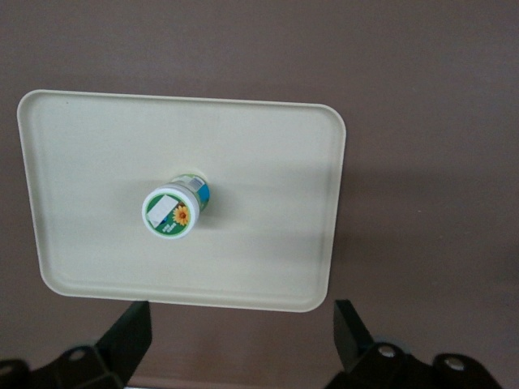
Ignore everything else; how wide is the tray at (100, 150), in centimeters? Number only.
27.1
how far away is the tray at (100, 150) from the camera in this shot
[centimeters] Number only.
37.9
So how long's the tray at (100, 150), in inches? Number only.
15.3
